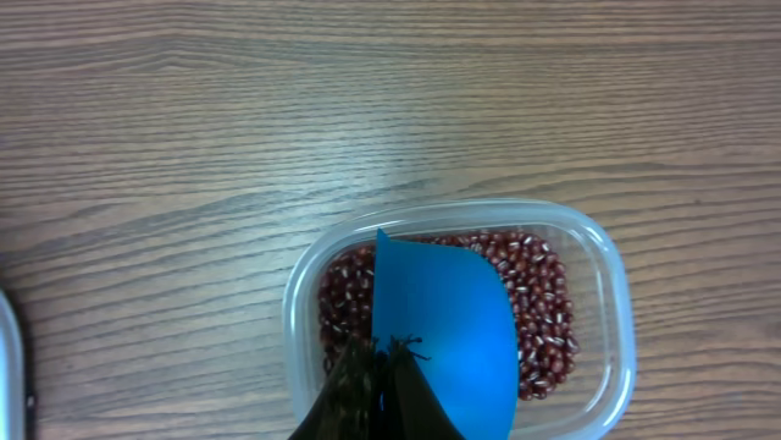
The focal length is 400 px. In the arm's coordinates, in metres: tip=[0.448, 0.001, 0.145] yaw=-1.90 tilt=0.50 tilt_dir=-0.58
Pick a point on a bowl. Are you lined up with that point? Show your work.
Bowl: at (579, 413)
Spot straight below the gripper: (359, 297)
Offset right in the picture ≈ 0.104 m
Offset up in the picture ≈ -0.054 m
Picture right, in the arm's axes = (cos(yaw), sin(yaw)) = (cos(-1.90), sin(-1.90)) = (-0.323, -0.946)
Picture up, in the arm's axes = (-sin(yaw), cos(yaw)) = (0.946, -0.323)
Move = offset right × picture right + offset up × picture up = 0.104 × (-0.323, -0.946) + (-0.054) × (0.946, -0.323) = (-0.085, -0.081) m
New position = tip + move = (0.448, 0.001) + (-0.085, -0.081) = (0.363, -0.080) m
Distance to move = √((-0.085)² + (-0.081)²) = 0.117 m
Lined up (within 0.02 m)? 0.117 ≥ 0.02, so no
